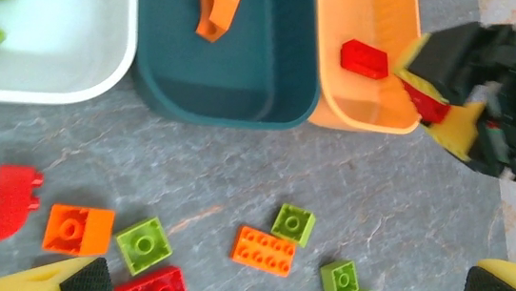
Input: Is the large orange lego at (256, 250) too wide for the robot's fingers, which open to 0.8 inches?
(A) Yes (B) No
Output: A
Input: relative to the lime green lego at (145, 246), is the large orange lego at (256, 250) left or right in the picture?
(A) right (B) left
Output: A
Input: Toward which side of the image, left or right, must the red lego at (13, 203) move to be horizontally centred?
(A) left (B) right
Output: B
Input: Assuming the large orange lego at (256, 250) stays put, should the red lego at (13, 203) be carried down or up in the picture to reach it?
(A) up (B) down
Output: B
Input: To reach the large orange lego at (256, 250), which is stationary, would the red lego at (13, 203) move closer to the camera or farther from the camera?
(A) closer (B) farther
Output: B
